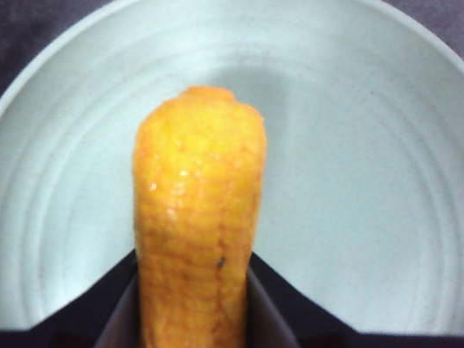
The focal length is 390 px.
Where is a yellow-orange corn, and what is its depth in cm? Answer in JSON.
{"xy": [200, 144], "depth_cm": 9.4}
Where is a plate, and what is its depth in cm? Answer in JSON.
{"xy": [356, 90], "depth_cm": 15.2}
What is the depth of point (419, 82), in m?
0.145
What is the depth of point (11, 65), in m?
0.155
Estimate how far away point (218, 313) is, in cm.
9.7
